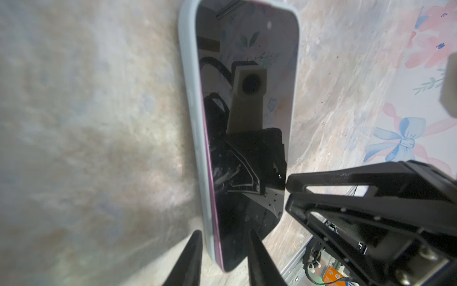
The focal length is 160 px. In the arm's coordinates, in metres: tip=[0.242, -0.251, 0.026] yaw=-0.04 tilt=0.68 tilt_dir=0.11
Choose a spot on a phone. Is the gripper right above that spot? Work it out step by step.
Phone: pixel (240, 38)
Going straight down, the gripper lands at: (219, 235)
Offset right in the picture ~ 0.016 m
Offset up in the picture ~ 0.099 m
Picture right, in the arm's axes = (cos(yaw), sin(yaw)) = (cos(-0.04), sin(-0.04)) = (0.999, -0.040)
Picture up, in the arm's axes = (-sin(yaw), cos(yaw)) = (0.040, 0.999)
Move = offset right * picture right + offset up * picture up = 0.016 * (0.999, -0.040) + 0.099 * (0.040, 0.999) = (0.020, 0.098) m
Goal = tip + move = (0.242, -0.251) + (0.020, 0.098) = (0.262, -0.153) m
Distance to move = sqrt(0.020**2 + 0.098**2) = 0.100 m
Lined up (within 0.02 m)? 0.100 >= 0.02, so no
